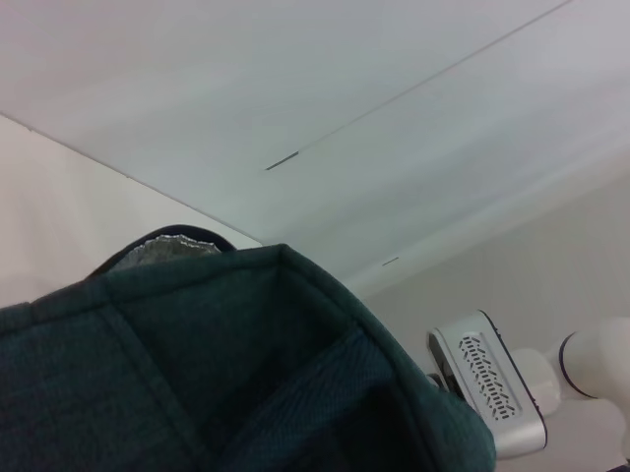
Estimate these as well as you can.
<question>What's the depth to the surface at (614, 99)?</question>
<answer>Roughly 85 cm.</answer>
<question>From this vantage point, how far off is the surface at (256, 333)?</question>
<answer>Roughly 24 cm.</answer>
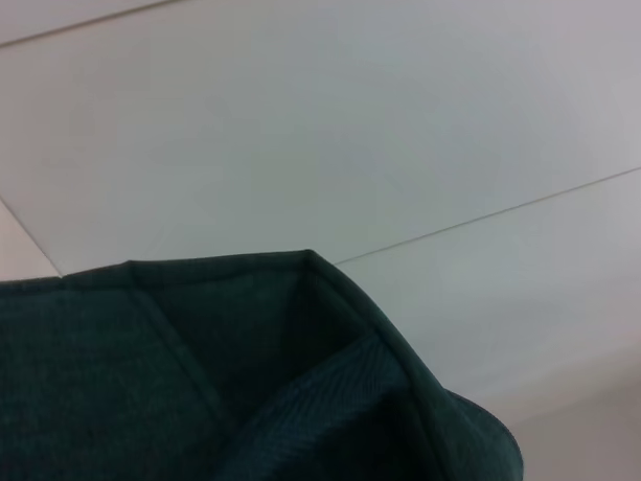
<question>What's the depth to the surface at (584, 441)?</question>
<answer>Roughly 136 cm.</answer>
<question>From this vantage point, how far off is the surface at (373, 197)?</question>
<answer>Roughly 62 cm.</answer>
